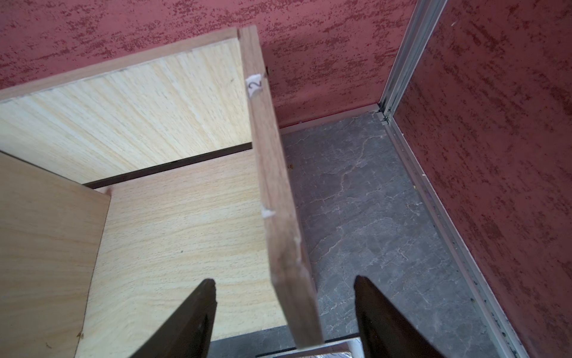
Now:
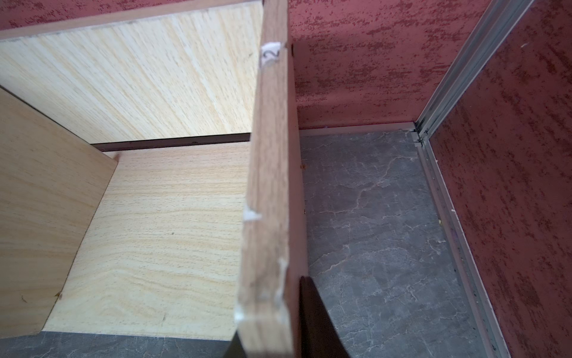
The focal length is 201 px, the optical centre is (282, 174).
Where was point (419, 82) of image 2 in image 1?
[376, 67]
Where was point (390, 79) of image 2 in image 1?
[350, 69]
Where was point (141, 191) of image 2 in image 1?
[144, 217]
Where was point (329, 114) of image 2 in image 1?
[301, 110]
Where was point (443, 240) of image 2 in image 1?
[420, 202]
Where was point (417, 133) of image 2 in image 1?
[382, 113]
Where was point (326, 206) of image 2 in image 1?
[314, 195]
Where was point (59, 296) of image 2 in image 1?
[81, 336]
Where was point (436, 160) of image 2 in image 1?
[402, 134]
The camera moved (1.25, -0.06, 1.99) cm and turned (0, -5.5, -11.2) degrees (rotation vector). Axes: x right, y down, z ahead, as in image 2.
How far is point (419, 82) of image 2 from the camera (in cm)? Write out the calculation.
Same point in image 1: (376, 67)
Lens distortion: small, but non-square pixels can throw off triangulation
Estimated depth: about 42.4 cm
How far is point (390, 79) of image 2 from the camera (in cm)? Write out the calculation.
Same point in image 1: (350, 69)
Lens distortion: small, but non-square pixels can throw off triangulation
Estimated depth: about 41.9 cm
